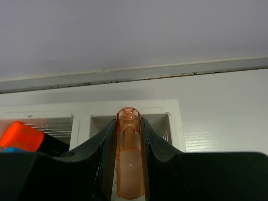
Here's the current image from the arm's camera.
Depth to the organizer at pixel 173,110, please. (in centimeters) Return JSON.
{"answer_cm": 15.7}

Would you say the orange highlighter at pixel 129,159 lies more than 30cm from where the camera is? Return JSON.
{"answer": false}

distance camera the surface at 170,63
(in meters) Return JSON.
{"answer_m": 0.354}

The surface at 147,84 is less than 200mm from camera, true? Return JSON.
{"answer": false}

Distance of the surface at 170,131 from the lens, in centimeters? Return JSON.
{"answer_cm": 15.0}

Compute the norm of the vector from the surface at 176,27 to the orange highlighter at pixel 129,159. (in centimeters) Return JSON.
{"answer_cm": 23.7}

